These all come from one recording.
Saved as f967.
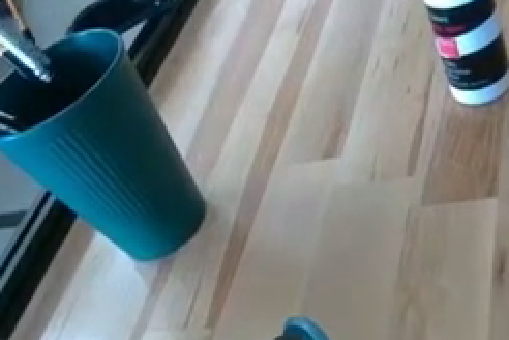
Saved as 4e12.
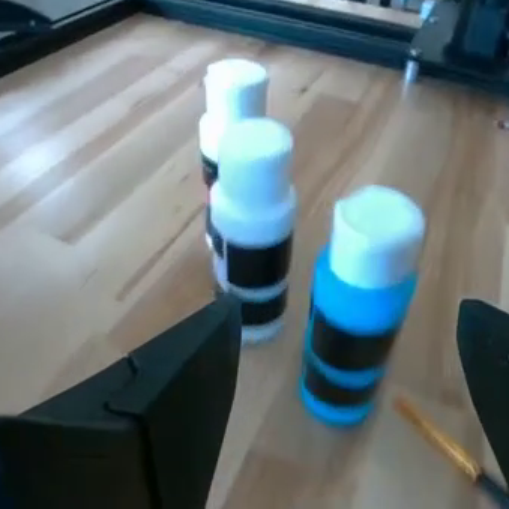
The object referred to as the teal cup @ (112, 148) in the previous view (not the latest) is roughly 10.4 cm long.
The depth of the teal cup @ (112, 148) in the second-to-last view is 32.0 cm.
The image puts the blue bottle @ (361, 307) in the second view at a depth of 15.1 cm.
